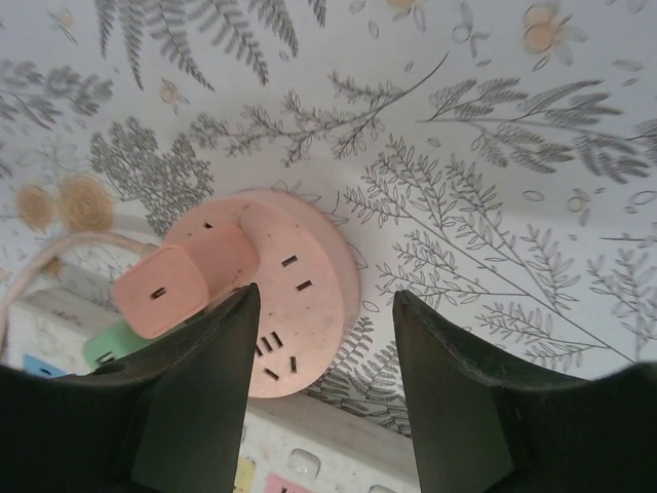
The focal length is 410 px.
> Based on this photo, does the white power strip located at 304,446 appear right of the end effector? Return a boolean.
false
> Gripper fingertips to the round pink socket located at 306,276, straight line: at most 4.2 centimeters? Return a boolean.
true
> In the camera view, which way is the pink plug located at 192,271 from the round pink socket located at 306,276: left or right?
left
